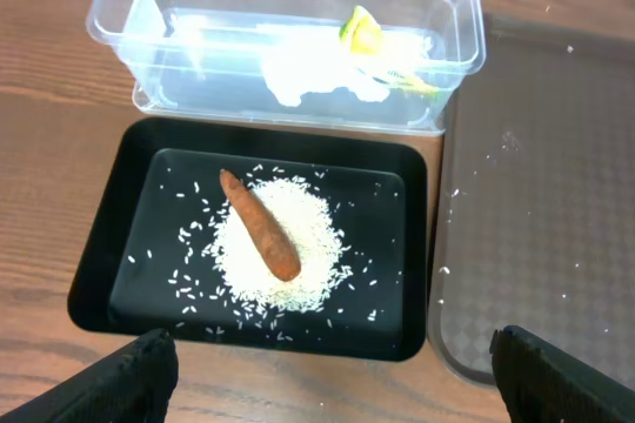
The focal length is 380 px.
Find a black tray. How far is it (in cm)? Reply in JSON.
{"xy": [176, 152], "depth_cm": 37.4}
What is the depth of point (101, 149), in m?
0.379
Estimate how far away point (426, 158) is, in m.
0.390
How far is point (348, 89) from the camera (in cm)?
35.3
